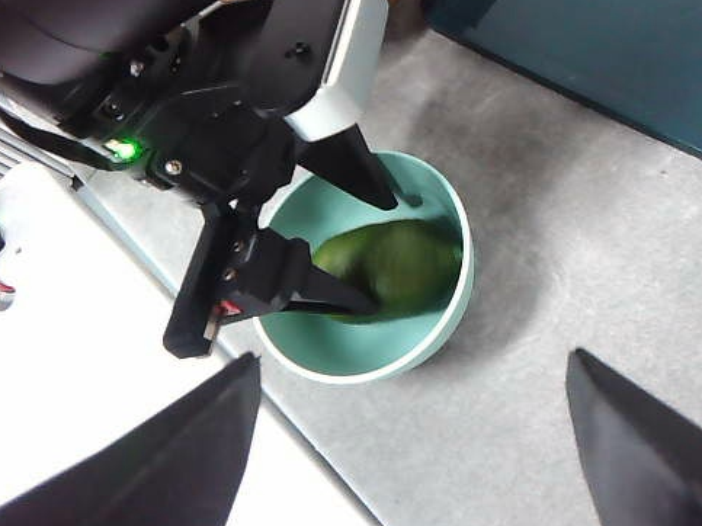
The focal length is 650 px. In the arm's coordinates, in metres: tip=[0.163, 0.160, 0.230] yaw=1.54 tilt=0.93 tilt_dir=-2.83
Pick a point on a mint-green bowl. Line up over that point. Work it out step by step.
Mint-green bowl: pixel (329, 350)
Spot straight below the gripper: (598, 483)
Error right in the image ≈ -0.122 m
Error up in the image ≈ 0.062 m
Image right, in the arm's axes = (cos(yaw), sin(yaw)) = (cos(1.54), sin(1.54)) = (0.031, 1.000)
Image up, in the arm's axes = (-sin(yaw), cos(yaw)) = (-1.000, 0.031)
Move = error right × image right + error up × image up = -0.122 × (0.031, 1.000) + 0.062 × (-1.000, 0.031) = (-0.066, -0.120) m
New position = tip + move = (0.163, 0.160) + (-0.066, -0.120) = (0.097, 0.040) m
Length of the move = √((-0.066)² + (-0.120)²) = 0.137 m
Already lined up (within 0.02 m)? 0.137 ≥ 0.02, so no
